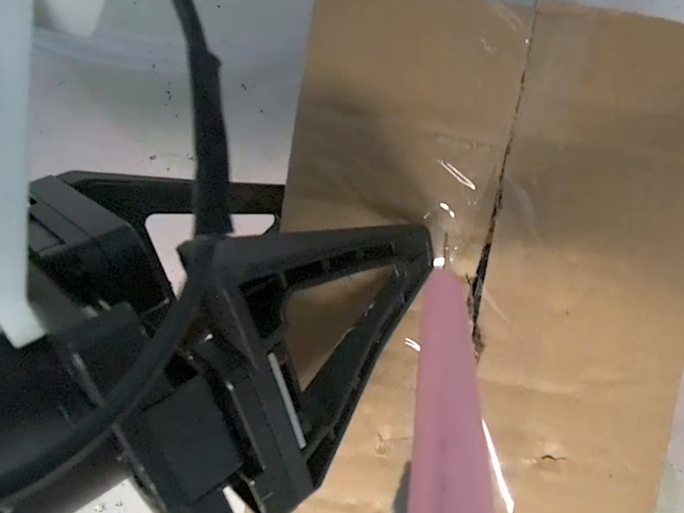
Which is farther out, the surface at (594, 297) or the surface at (266, 252)?
[A] the surface at (266, 252)
[B] the surface at (594, 297)
Answer: B
Tell me how far into the scene the pink knife at (446, 461) sits, measured from the camera.
[A] 81 mm
[B] 39 mm
Answer: A
Could you estimate how much farther the surface at (332, 142) is from the camera than the surface at (324, 259)?
[A] 40 mm
[B] 21 mm
Answer: A
Okay, how far behind the surface at (100, 246) does the surface at (376, 79) sit?
[A] 14 mm
[B] 22 mm
[C] 36 mm
Answer: C
Calculate the distance from the surface at (594, 297) to the pink knife at (446, 461).
[A] 64 mm
[B] 116 mm
Answer: B
The surface at (498, 176) is how far from the camera?
[A] 181 mm
[B] 311 mm
Answer: A
I want to know how far the surface at (100, 246) is from the surface at (498, 176).
[A] 53 mm
[B] 76 mm
[C] 109 mm
[D] 37 mm
Answer: C
